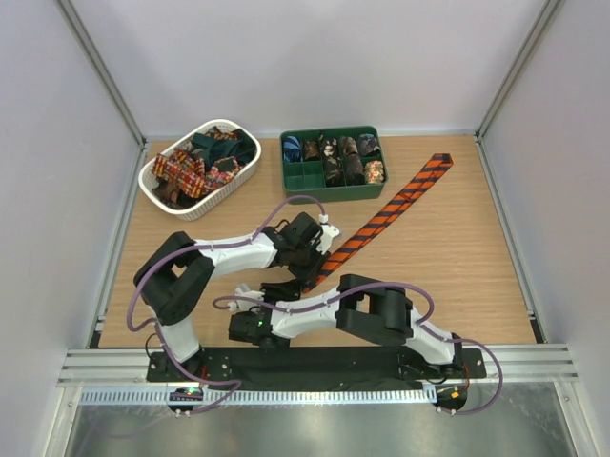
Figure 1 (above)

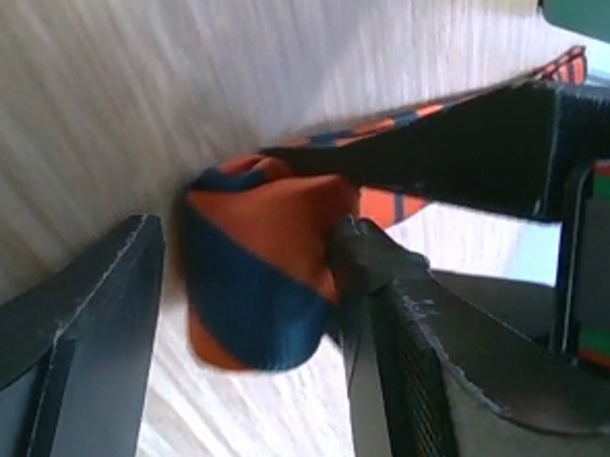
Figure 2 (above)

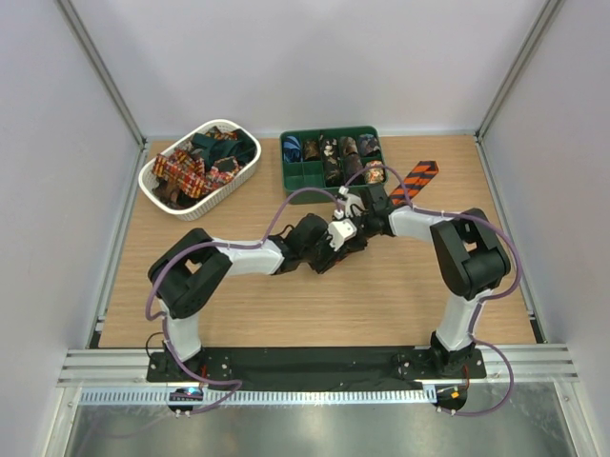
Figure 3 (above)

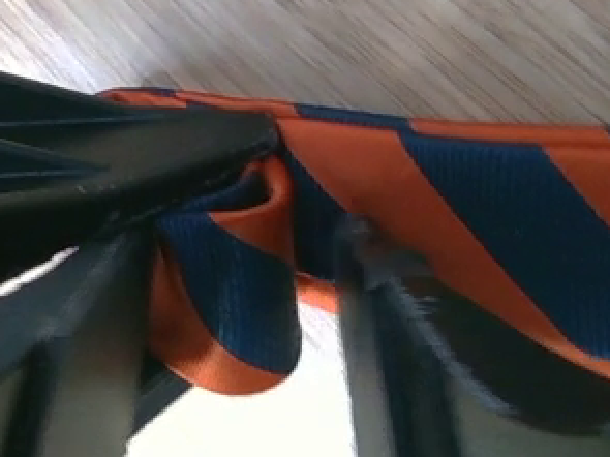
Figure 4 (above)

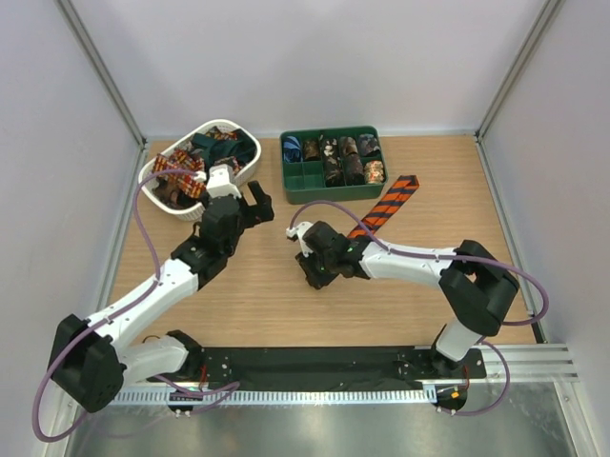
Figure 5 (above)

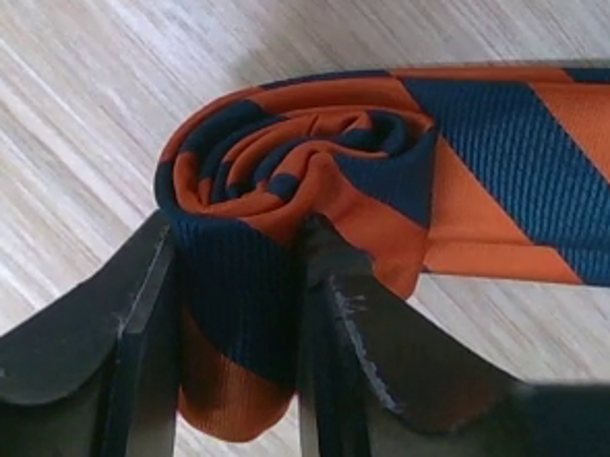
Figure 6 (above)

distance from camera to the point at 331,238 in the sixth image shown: 5 inches
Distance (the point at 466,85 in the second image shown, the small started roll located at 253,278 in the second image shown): 9 inches
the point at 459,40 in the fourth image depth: 5 inches
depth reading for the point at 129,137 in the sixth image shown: 7 inches
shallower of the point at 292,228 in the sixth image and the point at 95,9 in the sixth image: the point at 292,228 in the sixth image
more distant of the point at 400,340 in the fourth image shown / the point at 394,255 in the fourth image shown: the point at 394,255 in the fourth image shown
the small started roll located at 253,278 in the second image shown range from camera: 6 inches
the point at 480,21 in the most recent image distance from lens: 6 inches
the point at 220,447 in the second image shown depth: 9 inches
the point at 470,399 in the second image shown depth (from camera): 3 inches
